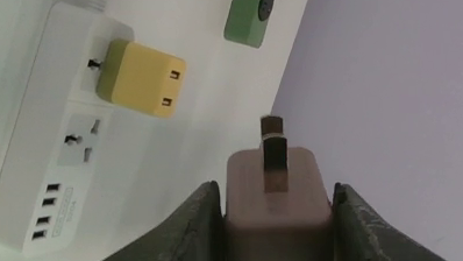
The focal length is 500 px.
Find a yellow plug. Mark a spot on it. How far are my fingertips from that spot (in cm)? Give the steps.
Where the fingertips would meet: at (275, 193), depth ≈ 14.9 cm
Yellow plug: at (142, 72), depth ≈ 31.3 cm
Forward = object depth − fingertip depth = 31.3 − 14.9 = 16.4 cm
Right of the fingertips ≈ -8.5 cm
Down from the fingertips ≈ -5.6 cm
Straight-line distance = √(forward² + right² + down²) = √(16.4² + (-8.5)² + (-5.6)²) = 19.3 cm
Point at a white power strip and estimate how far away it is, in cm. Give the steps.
Location: (63, 114)
Opposite edges: (23, 253), (97, 12)
Size in pixels = √((97 − 23)² + (253 − 12)²) = 252 px
True size ≈ 15.4 cm
Depth = focal length × true size ÷ size in pixels = 500 × 15.4 ÷ 252 = 30.6 cm
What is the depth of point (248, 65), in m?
0.631
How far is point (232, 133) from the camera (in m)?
0.653
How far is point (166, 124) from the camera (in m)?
0.486
